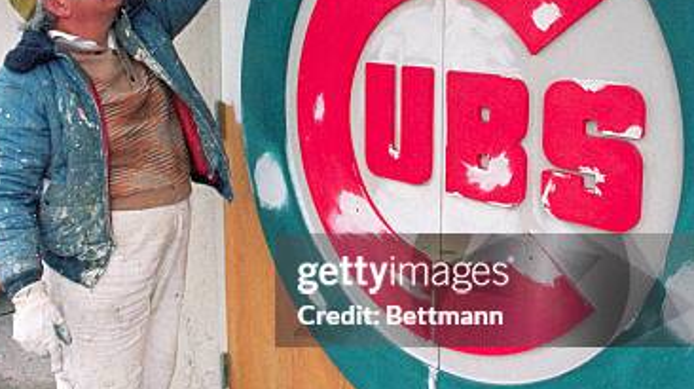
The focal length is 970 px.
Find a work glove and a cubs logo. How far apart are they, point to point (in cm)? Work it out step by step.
Work glove: at (38, 321), depth ≈ 216.4 cm
Cubs logo: at (505, 112), depth ≈ 202.2 cm
Gap in the image plane ≈ 111.9 cm
Depth gap = 216.4 - 202.2 = 14.2 cm
Straight-line distance = √(gap in the image plane² + depth gap²) = √(111.9² + 14.2²) = 112.8 cm
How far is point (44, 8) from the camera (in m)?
2.29
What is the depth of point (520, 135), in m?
2.00
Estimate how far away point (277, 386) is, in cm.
271.8
